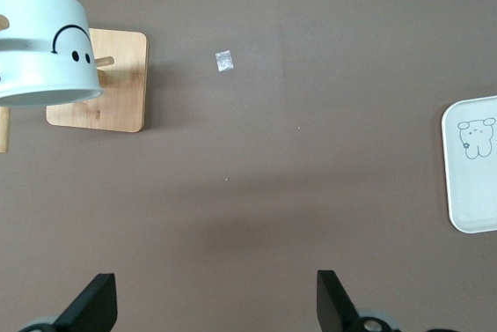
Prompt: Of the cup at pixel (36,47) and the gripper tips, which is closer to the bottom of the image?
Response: The gripper tips.

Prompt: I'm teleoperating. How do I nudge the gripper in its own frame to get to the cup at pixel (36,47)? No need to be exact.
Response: Left: 156 mm / up: 136 mm / forward: 124 mm.

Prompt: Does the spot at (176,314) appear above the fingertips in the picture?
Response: No.

